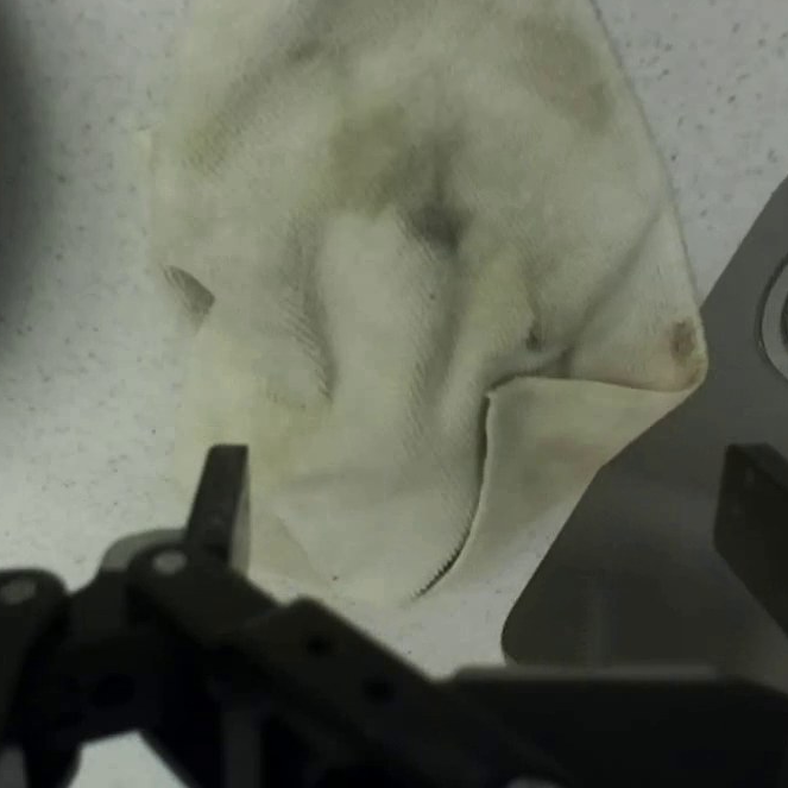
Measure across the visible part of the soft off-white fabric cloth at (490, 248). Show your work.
Physical size ≈ 15.0 cm
Edge pixels: (168, 280), (679, 230)
Apparent size = √((679 - 168)² + (280 - 230)²) = 513 px
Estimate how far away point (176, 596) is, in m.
0.109
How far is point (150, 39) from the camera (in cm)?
22.9
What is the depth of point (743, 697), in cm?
9.3
